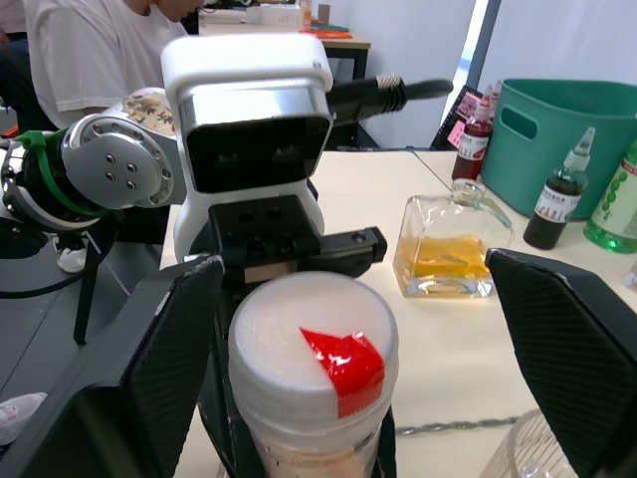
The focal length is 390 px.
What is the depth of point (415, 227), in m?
0.361
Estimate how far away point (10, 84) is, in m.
0.859
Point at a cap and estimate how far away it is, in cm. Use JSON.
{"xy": [312, 344], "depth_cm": 8.6}
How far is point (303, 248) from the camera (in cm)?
12.6
